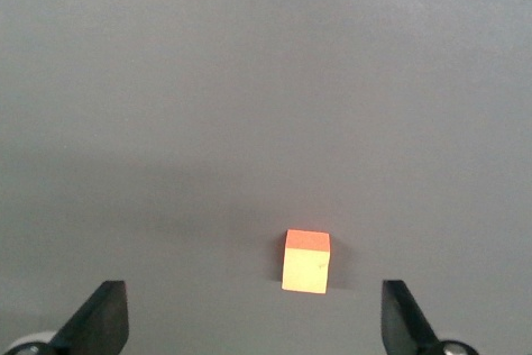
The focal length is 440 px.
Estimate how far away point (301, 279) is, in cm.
58.9
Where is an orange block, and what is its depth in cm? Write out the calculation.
Position in the image: (308, 249)
Edges: (303, 292), (309, 231)
Span in the image = √((309 - 303)² + (292 - 231)²) = 61 px
Real span ≈ 8.3 cm
Distance = focal length · real span / span in the image = 440 · 8.3 / 61 = 59.9 cm
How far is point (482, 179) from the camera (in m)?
0.599
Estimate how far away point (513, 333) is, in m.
0.640
